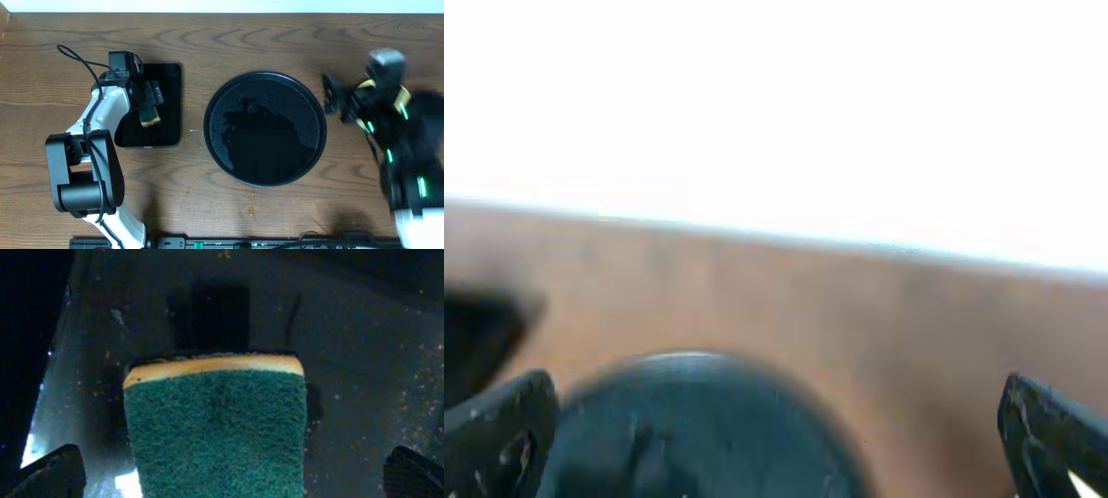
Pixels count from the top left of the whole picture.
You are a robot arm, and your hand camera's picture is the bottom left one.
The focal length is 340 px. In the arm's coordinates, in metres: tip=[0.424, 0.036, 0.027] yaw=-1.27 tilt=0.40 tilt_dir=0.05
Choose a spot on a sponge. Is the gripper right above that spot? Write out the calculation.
Sponge: at (216, 438)
Where the gripper would land: (230, 463)
Gap right in the picture: about -0.004 m
Gap up in the picture: about 0.008 m
Picture right, in the arm's axes = (cos(yaw), sin(yaw)) = (cos(-1.27), sin(-1.27)) = (0.296, -0.955)
Picture up, in the arm's axes = (-sin(yaw), cos(yaw)) = (0.955, 0.296)
Move = gap right * picture right + gap up * picture up = -0.004 * (0.296, -0.955) + 0.008 * (0.955, 0.296) = (0.006, 0.006) m
New position = tip + move = (0.424, 0.036) + (0.006, 0.006) = (0.430, 0.042) m
Length of the move = sqrt(0.006^2 + 0.006^2) = 0.008 m
Lined up (within 0.02 m)? 0.008 < 0.02, so yes
